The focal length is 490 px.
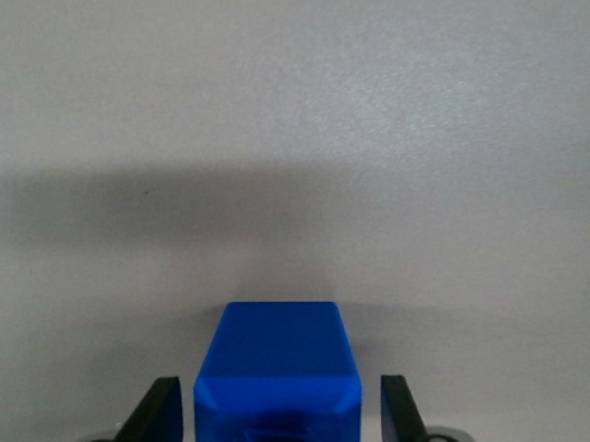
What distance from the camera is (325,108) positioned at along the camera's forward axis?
191mm

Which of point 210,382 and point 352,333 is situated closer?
point 210,382

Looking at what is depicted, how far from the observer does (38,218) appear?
196mm

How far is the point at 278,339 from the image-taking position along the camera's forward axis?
0.527 feet

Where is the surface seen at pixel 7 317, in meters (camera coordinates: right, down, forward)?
(-0.115, 0.039, 0.201)

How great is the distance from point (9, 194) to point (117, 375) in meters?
0.084

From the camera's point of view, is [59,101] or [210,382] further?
[59,101]

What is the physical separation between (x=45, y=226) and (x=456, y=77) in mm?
172

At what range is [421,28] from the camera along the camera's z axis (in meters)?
0.187

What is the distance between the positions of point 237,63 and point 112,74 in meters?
0.048

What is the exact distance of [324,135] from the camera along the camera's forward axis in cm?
19.2

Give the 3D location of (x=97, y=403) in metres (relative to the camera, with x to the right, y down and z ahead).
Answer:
(-0.082, 0.075, 0.206)

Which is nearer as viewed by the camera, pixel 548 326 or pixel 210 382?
pixel 210 382

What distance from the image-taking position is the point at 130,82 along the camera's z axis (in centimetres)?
18.9

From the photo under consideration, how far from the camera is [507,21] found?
0.186m

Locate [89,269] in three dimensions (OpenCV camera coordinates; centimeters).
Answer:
(-8.2, 1.9, 19.8)

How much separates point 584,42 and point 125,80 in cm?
18.0

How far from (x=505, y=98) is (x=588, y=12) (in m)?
0.047

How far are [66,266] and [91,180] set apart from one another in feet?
0.119

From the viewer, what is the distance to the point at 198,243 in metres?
0.197

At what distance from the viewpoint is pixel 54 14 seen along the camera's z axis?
185mm
